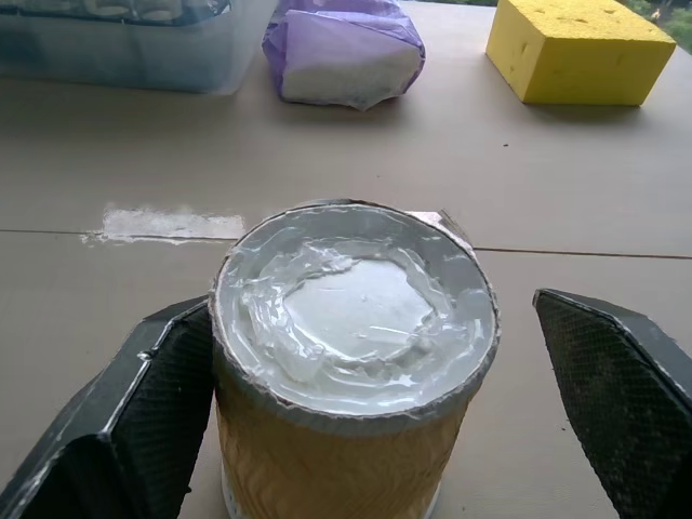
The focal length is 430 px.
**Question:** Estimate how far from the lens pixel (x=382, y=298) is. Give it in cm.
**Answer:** Roughly 8.4 cm.

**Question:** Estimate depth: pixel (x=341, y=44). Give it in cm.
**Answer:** Somewhere near 26.5 cm.

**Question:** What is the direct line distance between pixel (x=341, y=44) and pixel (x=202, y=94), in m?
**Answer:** About 0.097 m, straight-line.

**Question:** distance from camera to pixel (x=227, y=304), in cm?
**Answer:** Its depth is about 7.6 cm.

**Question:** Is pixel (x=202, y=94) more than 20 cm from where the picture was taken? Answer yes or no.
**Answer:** yes

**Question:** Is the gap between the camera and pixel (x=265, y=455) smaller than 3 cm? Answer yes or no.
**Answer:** no

